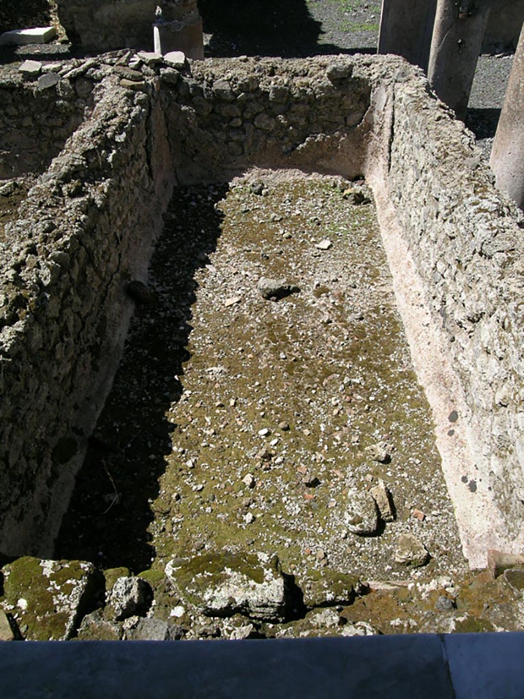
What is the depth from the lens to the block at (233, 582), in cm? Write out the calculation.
Edge pixels: (168, 580), (286, 588)
Real size across the line of sight ≈ 24.8 cm
Size in the image = sqrt((286 - 168)^2 + (588 - 580)^2) = 118 px
Focal length ≈ 560 px
Distance = focal length * real size / size in the image = 560 * 24.8 / 118 = 117.7 cm
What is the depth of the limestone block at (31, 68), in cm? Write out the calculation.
Edge pixels: (18, 68), (41, 68)
Real size across the line of sight ≈ 15.9 cm
Size in the image = 41 - 18 = 23 px
Distance = focal length * real size / size in the image = 560 * 15.9 / 23 = 387.1 cm
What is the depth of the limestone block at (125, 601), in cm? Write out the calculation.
Edge pixels: (105, 598), (151, 598)
Real size across the line of sight ≈ 9.6 cm
Size in the image = 151 - 105 = 46 px
Distance = focal length * real size / size in the image = 560 * 9.6 / 46 = 116.9 cm
